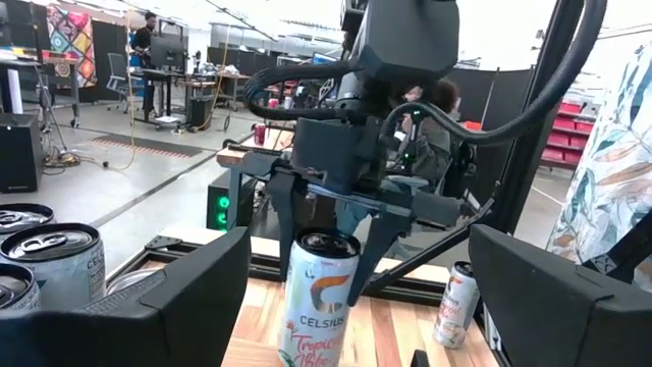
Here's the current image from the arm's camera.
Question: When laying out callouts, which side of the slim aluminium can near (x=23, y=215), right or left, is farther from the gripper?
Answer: Left.

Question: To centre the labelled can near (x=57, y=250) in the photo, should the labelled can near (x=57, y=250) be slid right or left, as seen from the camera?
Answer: Right.

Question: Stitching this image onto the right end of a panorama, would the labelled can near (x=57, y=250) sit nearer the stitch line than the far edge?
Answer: Yes.

